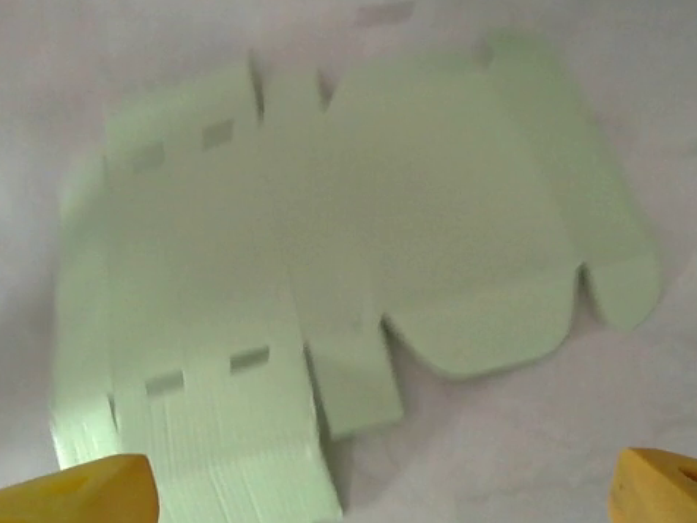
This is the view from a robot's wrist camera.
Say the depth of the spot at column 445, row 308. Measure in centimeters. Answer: 29.5
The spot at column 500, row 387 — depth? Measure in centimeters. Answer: 27.3
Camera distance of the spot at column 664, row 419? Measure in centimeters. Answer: 25.1
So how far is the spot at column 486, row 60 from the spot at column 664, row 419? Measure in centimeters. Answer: 22.8
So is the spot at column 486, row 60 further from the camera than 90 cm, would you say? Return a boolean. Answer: false
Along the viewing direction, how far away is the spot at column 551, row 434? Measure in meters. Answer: 0.259
